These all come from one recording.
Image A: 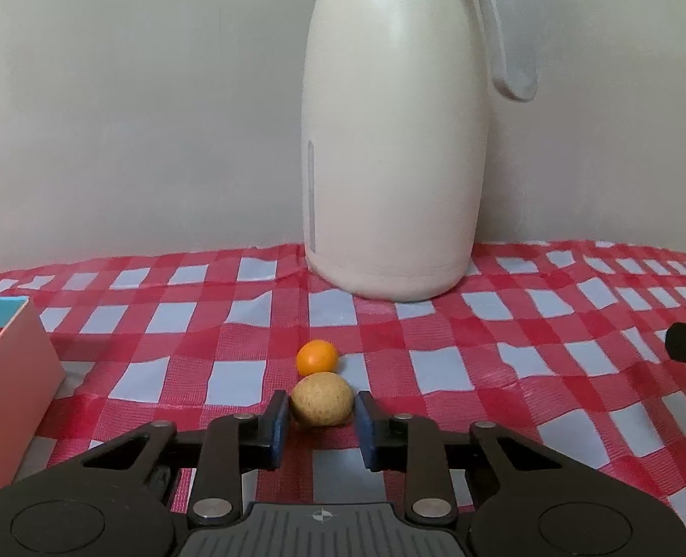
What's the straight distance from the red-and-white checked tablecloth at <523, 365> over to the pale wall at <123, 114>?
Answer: 397 millimeters
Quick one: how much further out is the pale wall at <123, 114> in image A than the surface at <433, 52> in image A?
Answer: 122 millimeters
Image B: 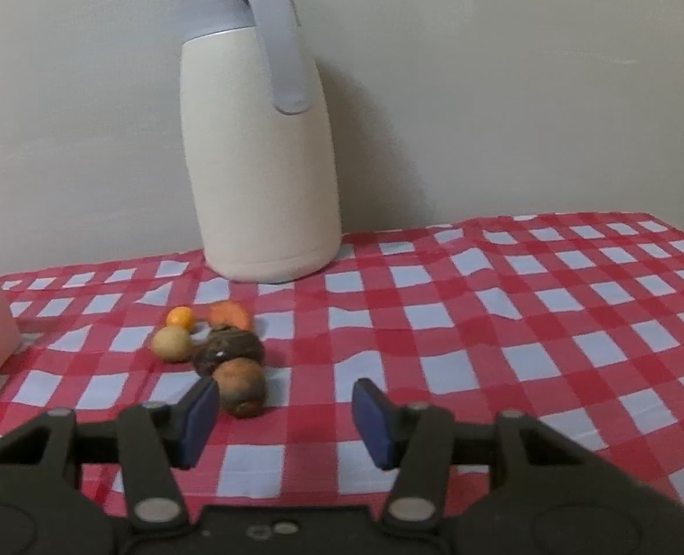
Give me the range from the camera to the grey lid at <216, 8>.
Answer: 270 millimeters
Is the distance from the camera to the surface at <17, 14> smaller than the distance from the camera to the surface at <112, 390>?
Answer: no
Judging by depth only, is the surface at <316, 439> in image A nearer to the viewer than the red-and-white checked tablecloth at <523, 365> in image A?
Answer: yes
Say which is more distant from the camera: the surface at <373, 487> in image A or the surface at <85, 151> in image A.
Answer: the surface at <85, 151> in image A
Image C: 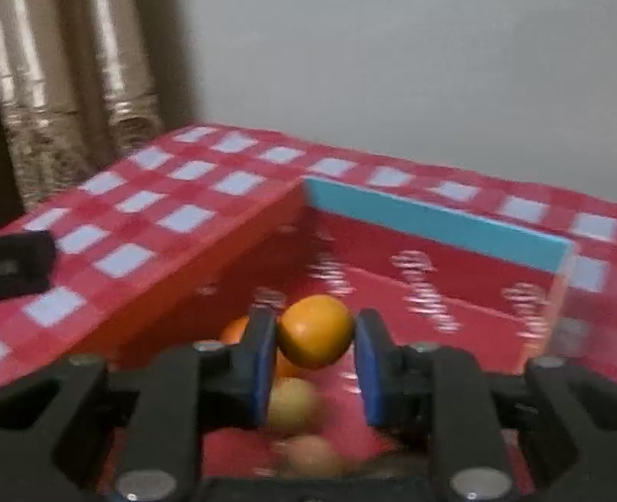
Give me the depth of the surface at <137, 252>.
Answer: 400 millimeters
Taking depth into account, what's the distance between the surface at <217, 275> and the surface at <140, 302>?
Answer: 53 millimeters
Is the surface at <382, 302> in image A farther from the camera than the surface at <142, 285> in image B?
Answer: no
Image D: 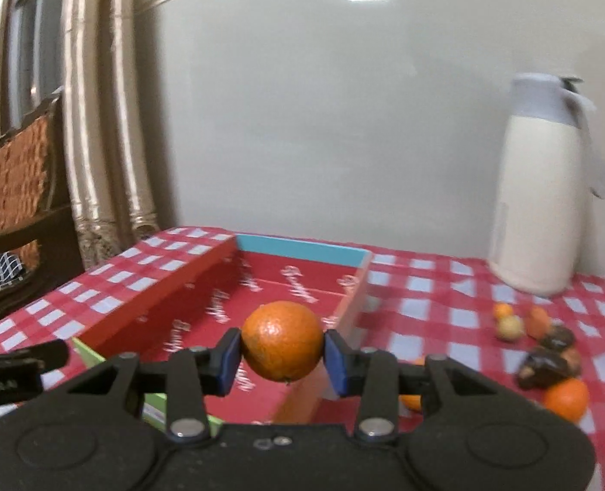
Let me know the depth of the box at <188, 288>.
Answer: 320 millimeters
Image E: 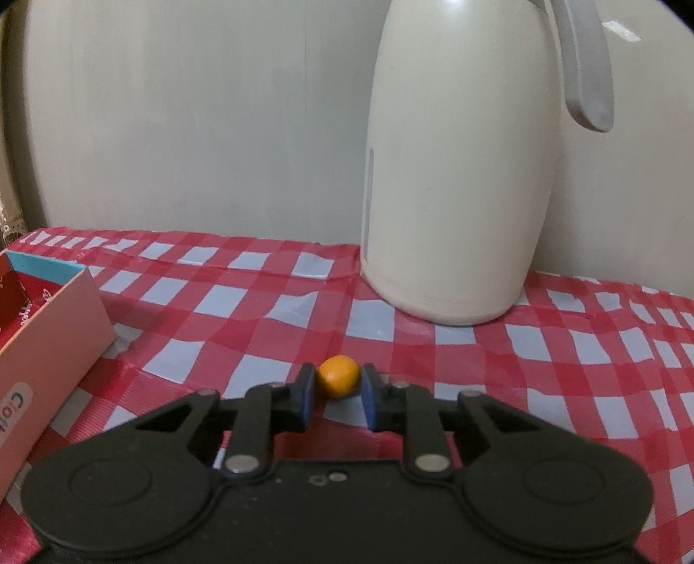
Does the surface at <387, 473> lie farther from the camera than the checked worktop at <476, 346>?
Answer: no
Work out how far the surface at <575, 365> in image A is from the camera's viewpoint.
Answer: 199 millimeters
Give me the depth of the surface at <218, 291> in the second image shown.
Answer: 352 millimeters
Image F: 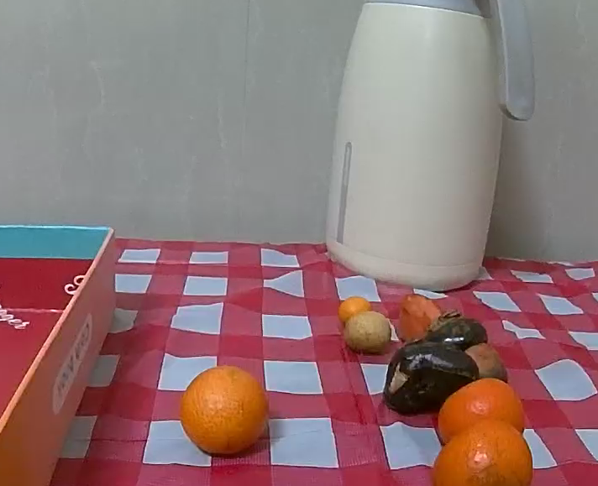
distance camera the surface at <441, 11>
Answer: 414 millimeters
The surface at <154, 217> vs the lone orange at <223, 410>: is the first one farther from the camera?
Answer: yes
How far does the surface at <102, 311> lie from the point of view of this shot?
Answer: 348 millimeters
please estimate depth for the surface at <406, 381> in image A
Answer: 190 millimeters
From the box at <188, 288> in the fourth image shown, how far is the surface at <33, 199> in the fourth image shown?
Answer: 727 millimeters
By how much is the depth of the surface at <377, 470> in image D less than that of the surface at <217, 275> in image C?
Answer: 259 millimeters
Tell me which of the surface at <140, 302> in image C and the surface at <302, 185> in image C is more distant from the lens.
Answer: the surface at <302, 185> in image C
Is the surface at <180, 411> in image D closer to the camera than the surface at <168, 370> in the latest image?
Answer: yes
